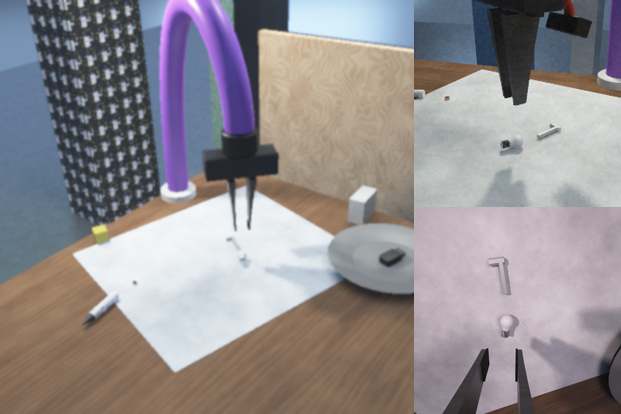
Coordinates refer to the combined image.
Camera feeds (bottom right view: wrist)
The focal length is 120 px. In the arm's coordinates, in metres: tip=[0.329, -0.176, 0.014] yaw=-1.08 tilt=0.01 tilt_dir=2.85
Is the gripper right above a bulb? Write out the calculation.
Bulb: pixel (506, 325)
Where the gripper would land: (507, 325)
Offset right in the image: about -0.001 m
Offset up in the image: about 0.000 m
Image right, in the arm's axes = (cos(yaw), sin(yaw)) = (cos(-1.08), sin(-1.08)) = (0.471, -0.882)
Image up, in the arm's axes = (-sin(yaw), cos(yaw)) = (0.882, 0.471)
Move = offset right * image right + offset up * image up = -0.001 * (0.471, -0.882) + 0.000 * (0.882, 0.471) = (0.000, 0.001) m
Target = tip + move = (0.329, -0.176) + (0.000, 0.001) = (0.329, -0.175) m
Length of the move = sqrt(0.000^2 + 0.001^2) = 0.001 m
Lined up (within 0.02 m)? 0.001 < 0.02, so yes
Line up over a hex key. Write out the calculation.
Hex key: pixel (501, 272)
Where the gripper would land: (507, 325)
Offset right in the image: about -0.008 m
Offset up in the image: about 0.069 m
Image right, in the arm's axes = (cos(yaw), sin(yaw)) = (cos(-1.08), sin(-1.08)) = (0.471, -0.882)
Image up, in the arm's axes = (-sin(yaw), cos(yaw)) = (0.882, 0.471)
Move = offset right * image right + offset up * image up = -0.008 * (0.471, -0.882) + 0.069 * (0.882, 0.471) = (0.057, 0.040) m
Target = tip + move = (0.329, -0.176) + (0.057, 0.040) = (0.386, -0.136) m
Length of the move = sqrt(0.057^2 + 0.040^2) = 0.070 m
Lined up before the move (within 0.02 m)? 0.070 >= 0.02, so no
